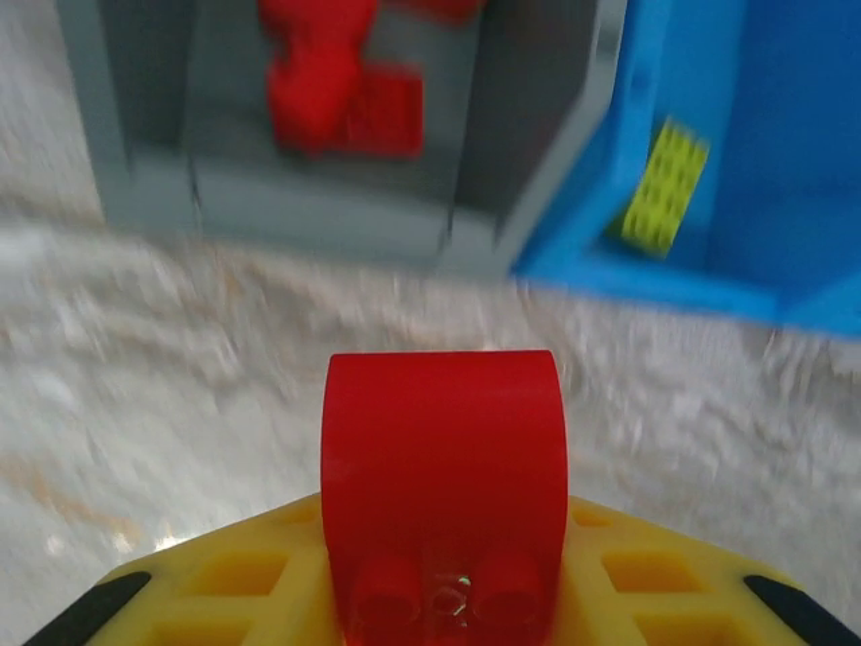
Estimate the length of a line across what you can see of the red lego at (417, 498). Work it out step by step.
True span: about 3.2 cm
Opposite edges: (322, 498), (567, 498)
Span in the image = 567 - 322 = 245 px
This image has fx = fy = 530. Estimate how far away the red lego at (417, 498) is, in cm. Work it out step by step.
Distance from the camera = focal length * true span / span in the image = 530 * 3.2 / 245 = 6.9 cm
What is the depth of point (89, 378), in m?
0.230
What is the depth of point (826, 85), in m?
0.255
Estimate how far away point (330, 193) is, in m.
0.195
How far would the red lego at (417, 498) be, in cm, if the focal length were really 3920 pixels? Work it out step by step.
Distance from the camera = focal length * true span / span in the image = 3920 * 3.2 / 245 = 51.2 cm
